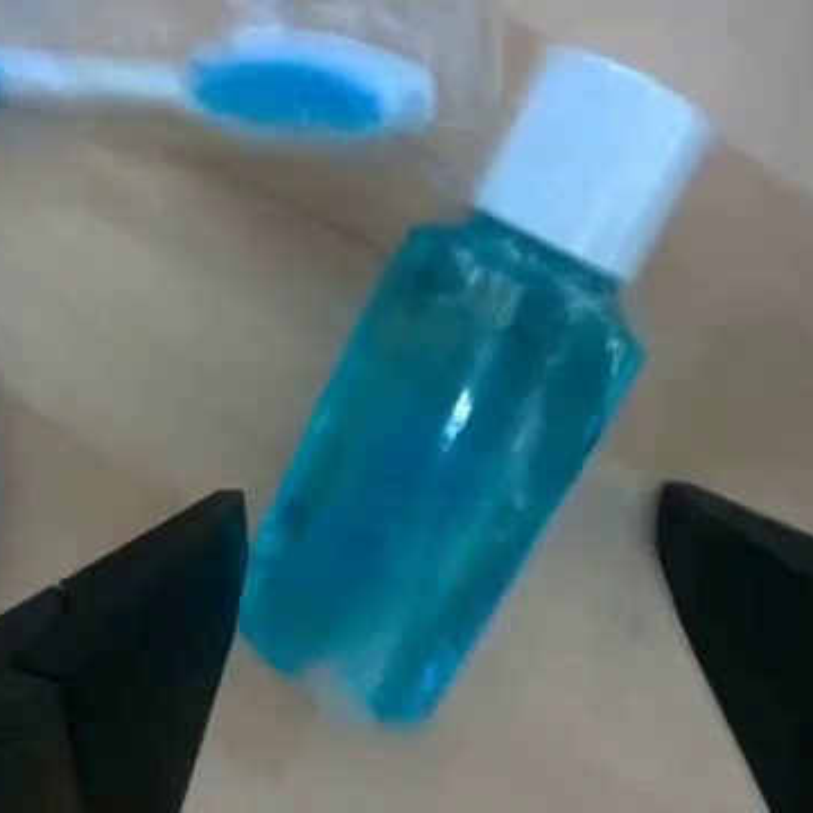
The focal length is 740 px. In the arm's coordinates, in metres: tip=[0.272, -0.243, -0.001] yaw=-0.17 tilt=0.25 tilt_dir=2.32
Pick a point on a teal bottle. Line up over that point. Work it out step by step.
Teal bottle: pixel (457, 452)
Going straight down, the gripper lands at: (469, 524)
Offset right in the image ≈ 0.000 m
Offset up in the image ≈ 0.014 m
Image right, in the arm's axes = (cos(yaw), sin(yaw)) = (cos(-0.17), sin(-0.17)) = (0.986, -0.169)
Image up, in the arm's axes = (-sin(yaw), cos(yaw)) = (0.169, 0.986)
Move = offset right × image right + offset up × image up = 0.000 × (0.986, -0.169) + 0.014 × (0.169, 0.986) = (0.002, 0.014) m
Target = tip + move = (0.272, -0.243) + (0.002, 0.014) = (0.274, -0.229) m
Distance to move = √(0.002² + 0.014²) = 0.014 m
Lined up already (within 0.02 m)? 0.014 < 0.02, so yes
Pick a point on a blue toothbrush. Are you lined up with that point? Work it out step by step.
Blue toothbrush: pixel (41, 73)
Going straight down, the gripper lands at: (469, 524)
Offset right in the image ≈ -0.067 m
Offset up in the image ≈ 0.067 m
Image right, in the arm's axes = (cos(yaw), sin(yaw)) = (cos(-0.17), sin(-0.17)) = (0.986, -0.169)
Image up, in the arm's axes = (-sin(yaw), cos(yaw)) = (0.169, 0.986)
Move = offset right × image right + offset up × image up = -0.067 × (0.986, -0.169) + 0.067 × (0.169, 0.986) = (-0.055, 0.077) m
Target = tip + move = (0.272, -0.243) + (-0.055, 0.077) = (0.217, -0.166) m
Distance to move = √((-0.055)² + 0.077²) = 0.095 m
Lined up (within 0.02 m)? 0.095 ≥ 0.02, so no
